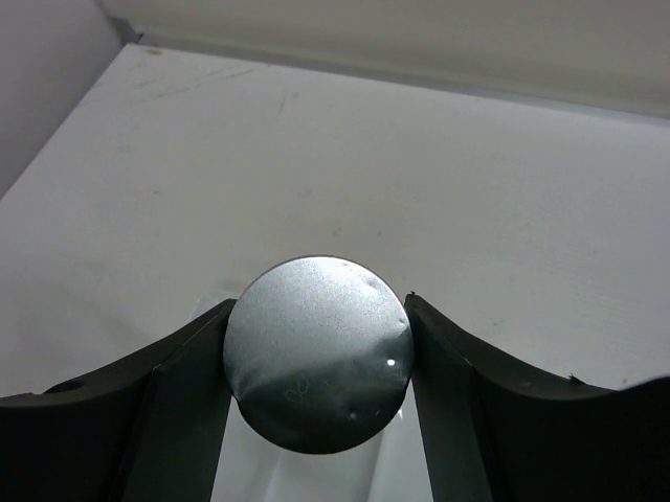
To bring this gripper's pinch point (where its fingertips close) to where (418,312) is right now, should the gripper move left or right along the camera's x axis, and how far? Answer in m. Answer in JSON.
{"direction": "right", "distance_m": 0.030}

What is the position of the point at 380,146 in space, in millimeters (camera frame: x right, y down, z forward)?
(48, -119, 454)

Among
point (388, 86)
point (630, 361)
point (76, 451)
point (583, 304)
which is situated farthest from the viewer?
point (388, 86)

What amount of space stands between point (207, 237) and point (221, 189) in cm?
6.1

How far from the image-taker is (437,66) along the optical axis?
19.37 inches

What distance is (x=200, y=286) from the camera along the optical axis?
1.344 ft

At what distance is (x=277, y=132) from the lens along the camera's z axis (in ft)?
1.596

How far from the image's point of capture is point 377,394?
0.112 metres

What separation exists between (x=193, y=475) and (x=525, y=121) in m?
0.463

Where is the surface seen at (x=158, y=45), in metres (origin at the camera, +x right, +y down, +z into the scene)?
(-0.266, -0.312, 0.607)

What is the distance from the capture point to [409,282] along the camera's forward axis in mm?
380

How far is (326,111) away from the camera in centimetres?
49.1

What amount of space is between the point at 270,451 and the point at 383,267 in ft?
0.611

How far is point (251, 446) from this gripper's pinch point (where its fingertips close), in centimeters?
23.9

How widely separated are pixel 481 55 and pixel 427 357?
0.446 metres

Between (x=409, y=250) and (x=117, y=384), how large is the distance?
1.111 ft

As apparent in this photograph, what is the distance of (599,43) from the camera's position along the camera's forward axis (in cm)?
39.6

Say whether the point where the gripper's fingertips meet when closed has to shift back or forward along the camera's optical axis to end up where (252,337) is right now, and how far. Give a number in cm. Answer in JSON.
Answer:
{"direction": "back", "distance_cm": 3.1}

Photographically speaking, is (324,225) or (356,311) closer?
(356,311)

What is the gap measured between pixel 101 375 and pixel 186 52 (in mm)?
613

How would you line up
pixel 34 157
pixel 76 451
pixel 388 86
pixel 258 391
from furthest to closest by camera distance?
pixel 34 157
pixel 388 86
pixel 258 391
pixel 76 451

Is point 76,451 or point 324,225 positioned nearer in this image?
point 76,451

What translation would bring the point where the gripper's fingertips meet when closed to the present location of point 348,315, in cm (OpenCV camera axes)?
(0.8, -0.2, -3.1)

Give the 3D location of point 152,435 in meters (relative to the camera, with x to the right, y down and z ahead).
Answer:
(-0.035, 0.035, 0.078)

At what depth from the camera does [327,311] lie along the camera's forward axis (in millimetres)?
118

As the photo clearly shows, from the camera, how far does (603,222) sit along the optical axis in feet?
1.247

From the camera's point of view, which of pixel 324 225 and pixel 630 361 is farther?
pixel 324 225
